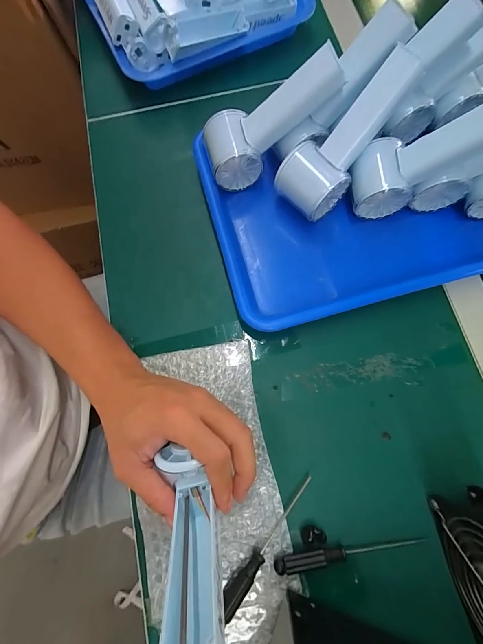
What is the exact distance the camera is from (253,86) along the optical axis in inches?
15.56

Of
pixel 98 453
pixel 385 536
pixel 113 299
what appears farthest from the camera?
pixel 98 453

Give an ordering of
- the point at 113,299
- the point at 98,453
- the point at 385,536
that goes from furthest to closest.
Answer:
the point at 98,453 → the point at 113,299 → the point at 385,536

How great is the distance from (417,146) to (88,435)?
48.8cm

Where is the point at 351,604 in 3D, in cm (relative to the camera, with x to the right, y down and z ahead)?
(8.9, 22.8, 24.7)

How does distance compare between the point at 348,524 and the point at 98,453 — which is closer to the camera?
the point at 348,524

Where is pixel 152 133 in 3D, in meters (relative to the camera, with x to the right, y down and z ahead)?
(-0.115, -0.245, 0.397)

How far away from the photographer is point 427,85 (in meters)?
0.302

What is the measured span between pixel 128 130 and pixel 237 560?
0.491 metres

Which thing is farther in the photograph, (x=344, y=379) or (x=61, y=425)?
(x=61, y=425)

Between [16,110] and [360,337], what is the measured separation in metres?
0.622

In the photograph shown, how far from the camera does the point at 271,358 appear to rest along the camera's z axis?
0.306 meters

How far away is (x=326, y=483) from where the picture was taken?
0.907 feet

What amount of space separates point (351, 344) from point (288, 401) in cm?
8.5

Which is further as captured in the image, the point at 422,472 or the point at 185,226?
the point at 185,226

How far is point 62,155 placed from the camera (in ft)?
1.860

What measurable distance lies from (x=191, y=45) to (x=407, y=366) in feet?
1.406

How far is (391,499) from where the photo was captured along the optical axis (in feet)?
0.887

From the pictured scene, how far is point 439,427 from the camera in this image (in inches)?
11.15

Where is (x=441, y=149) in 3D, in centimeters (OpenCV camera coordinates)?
(17.7, -15.2, 26.9)

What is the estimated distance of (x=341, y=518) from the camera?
0.876 ft

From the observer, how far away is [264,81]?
1.288 ft

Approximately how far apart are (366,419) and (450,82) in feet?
1.142
